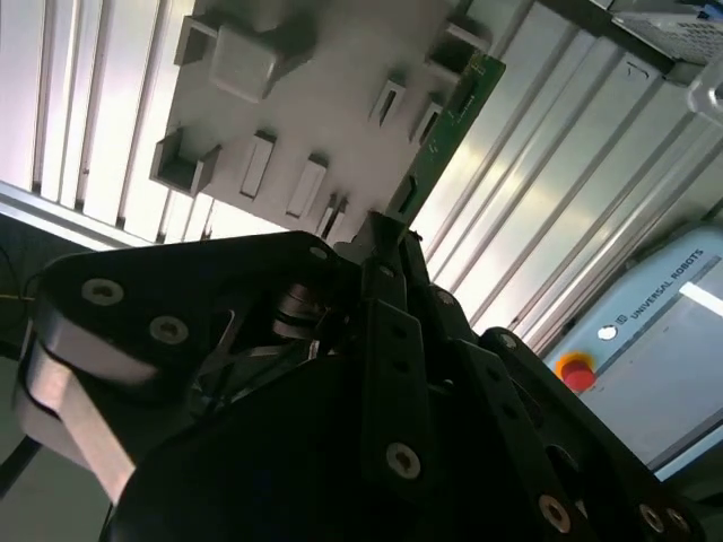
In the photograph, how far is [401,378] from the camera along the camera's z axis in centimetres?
8.2

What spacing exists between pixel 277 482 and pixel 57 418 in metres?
0.047

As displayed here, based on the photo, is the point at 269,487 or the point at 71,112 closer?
the point at 269,487

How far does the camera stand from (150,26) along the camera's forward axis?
335 millimetres

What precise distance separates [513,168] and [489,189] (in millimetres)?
25

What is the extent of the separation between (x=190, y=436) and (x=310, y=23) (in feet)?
1.079

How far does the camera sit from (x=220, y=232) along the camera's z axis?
425mm

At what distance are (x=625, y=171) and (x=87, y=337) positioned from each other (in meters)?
0.413

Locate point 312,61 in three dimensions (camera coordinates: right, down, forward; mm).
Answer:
(-36, -155, 336)

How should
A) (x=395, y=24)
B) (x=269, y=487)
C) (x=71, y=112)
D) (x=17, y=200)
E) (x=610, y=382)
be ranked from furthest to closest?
(x=610, y=382) > (x=17, y=200) > (x=71, y=112) > (x=395, y=24) > (x=269, y=487)

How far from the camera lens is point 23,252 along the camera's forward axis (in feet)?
4.679

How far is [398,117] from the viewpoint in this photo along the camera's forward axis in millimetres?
353

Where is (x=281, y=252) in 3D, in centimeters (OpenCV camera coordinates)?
(-1.9, -0.4, 11.0)

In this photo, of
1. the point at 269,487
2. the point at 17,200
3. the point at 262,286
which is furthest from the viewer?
the point at 17,200

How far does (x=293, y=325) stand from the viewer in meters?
0.114

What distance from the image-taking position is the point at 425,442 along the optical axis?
0.231 ft

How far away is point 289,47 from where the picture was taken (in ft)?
0.902

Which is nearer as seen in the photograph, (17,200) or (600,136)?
(600,136)

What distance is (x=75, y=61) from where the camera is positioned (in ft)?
1.151

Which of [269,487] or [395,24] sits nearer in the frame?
[269,487]

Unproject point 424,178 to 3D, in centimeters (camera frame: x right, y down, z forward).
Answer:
(2.3, -3.2, 16.2)

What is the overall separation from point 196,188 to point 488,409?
32.3cm

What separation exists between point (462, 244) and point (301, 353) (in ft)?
1.073
